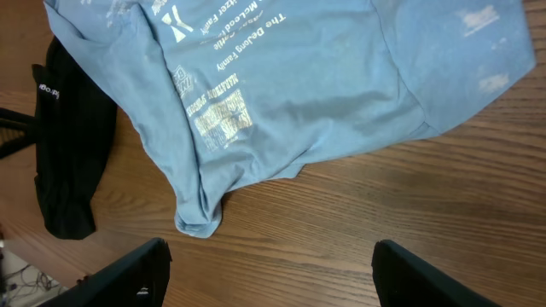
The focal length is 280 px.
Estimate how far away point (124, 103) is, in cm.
45.1
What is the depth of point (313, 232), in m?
0.320
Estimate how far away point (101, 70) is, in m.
0.470
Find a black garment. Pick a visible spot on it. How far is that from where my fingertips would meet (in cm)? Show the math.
Where the fingertips would meet: pixel (269, 253), depth: about 9.5 cm
Black garment: pixel (77, 109), depth: about 48.8 cm
Forward = object depth - fingertip depth = 48.8 - 9.5 = 39.3 cm
Right of the fingertips: about -34.4 cm
Down from the fingertips: about -11.1 cm
Distance = sqrt(forward^2 + right^2 + down^2) = sqrt(39.3^2 + (-34.4)^2 + (-11.1)^2) = 53.4 cm
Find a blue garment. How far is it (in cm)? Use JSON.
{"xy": [262, 86], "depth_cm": 33.0}
